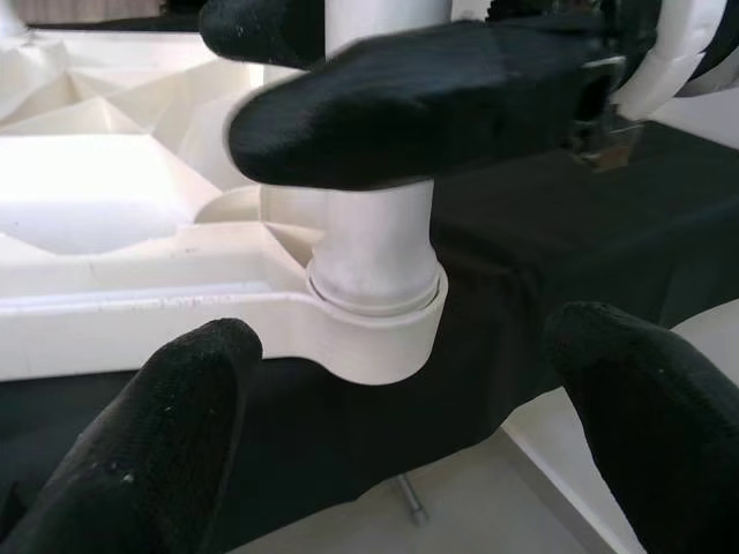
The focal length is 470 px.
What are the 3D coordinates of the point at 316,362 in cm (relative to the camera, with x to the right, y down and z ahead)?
(-2.7, 4.1, 23.1)

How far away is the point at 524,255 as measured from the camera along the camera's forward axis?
0.939ft

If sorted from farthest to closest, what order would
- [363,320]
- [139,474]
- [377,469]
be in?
[377,469] > [363,320] > [139,474]

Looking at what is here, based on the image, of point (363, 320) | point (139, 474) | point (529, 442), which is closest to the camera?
point (139, 474)

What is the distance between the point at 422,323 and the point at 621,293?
0.577ft

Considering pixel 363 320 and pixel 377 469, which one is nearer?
pixel 363 320

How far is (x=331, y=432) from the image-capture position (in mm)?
261

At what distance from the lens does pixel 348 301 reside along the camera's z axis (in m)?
0.201

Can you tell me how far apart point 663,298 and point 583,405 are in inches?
12.28

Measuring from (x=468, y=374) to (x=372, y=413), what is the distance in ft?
0.207

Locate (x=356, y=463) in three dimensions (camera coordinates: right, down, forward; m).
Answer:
(-0.009, 0.111, 0.284)

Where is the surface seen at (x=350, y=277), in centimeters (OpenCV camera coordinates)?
(-0.9, -0.1, 19.7)

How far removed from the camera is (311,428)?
253 millimetres

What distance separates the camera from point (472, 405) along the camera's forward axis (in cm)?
30.1

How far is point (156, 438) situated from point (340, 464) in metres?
0.235

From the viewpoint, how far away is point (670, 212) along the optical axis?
0.348 m

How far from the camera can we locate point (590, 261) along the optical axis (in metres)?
0.295

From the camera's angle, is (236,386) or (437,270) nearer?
(236,386)

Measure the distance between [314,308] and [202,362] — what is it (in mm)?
129

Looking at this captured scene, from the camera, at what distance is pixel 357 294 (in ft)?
0.652

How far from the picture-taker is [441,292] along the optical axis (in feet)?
0.733

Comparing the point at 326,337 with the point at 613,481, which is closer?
the point at 613,481

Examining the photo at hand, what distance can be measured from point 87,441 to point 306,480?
0.233m
